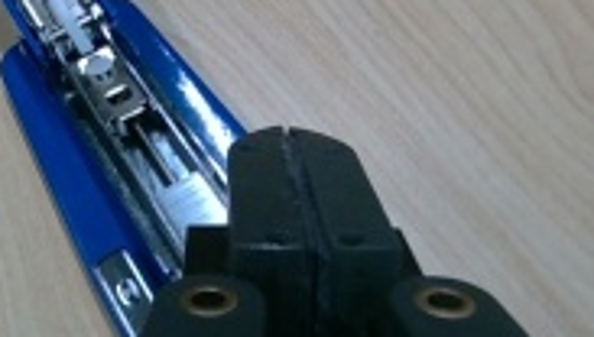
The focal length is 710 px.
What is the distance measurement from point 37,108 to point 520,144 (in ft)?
0.453

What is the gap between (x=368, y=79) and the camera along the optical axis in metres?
0.215

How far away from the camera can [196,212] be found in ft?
0.517

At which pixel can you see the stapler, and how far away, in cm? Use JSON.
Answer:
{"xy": [82, 163], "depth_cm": 18.8}

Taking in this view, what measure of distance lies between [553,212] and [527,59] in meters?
0.051

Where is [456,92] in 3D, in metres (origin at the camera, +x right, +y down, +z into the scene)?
(0.046, -0.023, 0.212)

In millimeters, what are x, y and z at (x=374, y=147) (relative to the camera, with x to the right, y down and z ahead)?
(21, -6, 203)

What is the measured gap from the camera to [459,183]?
0.646ft

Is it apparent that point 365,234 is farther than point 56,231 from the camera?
No

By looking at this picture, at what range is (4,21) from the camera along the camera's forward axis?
232mm

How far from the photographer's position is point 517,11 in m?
0.228

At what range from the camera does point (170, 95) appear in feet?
0.636

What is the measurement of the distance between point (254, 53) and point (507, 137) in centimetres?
7.9

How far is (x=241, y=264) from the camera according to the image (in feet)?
0.251

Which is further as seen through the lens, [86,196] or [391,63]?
[391,63]

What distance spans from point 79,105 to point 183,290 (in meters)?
0.127

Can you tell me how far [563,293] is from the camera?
0.181 metres

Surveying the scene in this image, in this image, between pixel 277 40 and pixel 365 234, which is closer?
pixel 365 234
